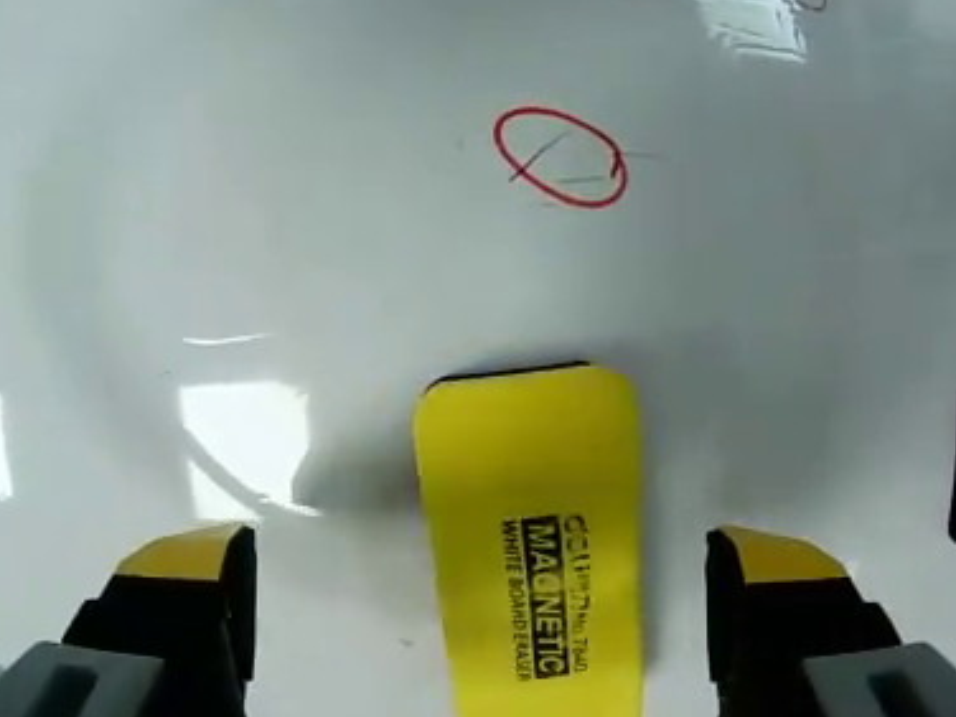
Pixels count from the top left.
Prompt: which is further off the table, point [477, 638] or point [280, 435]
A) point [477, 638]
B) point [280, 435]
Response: A)

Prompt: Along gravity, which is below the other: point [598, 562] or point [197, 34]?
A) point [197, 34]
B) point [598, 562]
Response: A)

